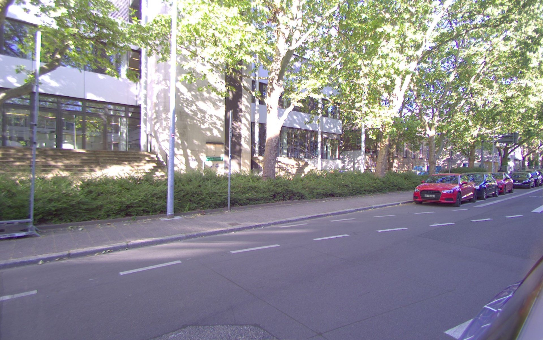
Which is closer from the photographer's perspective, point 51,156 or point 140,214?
point 140,214

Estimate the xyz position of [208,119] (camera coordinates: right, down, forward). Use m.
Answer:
(-3.77, -2.85, 17.78)

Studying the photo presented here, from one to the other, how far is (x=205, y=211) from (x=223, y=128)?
1048 cm

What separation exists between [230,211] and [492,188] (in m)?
15.5

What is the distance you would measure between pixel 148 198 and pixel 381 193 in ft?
40.7

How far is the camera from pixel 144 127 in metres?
16.2

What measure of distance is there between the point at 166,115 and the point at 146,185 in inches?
356

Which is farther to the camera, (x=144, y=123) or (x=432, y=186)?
(x=144, y=123)

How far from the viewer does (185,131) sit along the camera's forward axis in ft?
55.1

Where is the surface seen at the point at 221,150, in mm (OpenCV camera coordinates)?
(-3016, -1051, 18433)

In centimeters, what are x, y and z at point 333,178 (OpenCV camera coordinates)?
(342, 60, 1458)

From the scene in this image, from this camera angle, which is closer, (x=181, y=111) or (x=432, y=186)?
(x=432, y=186)

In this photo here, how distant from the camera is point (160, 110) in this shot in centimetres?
1653

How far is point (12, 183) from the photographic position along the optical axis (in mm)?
7321

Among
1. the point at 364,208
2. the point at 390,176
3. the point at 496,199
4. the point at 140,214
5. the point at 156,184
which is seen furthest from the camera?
the point at 390,176

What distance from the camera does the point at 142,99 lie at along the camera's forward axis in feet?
53.1

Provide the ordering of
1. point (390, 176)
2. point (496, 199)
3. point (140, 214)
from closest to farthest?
point (140, 214), point (496, 199), point (390, 176)

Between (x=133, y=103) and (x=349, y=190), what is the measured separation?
1542 centimetres

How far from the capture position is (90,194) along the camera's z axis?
7.72 meters

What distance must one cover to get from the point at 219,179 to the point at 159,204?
318 centimetres

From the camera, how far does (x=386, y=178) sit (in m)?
16.6

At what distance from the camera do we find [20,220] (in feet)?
19.0

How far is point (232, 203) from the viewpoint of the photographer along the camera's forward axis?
32.1 feet
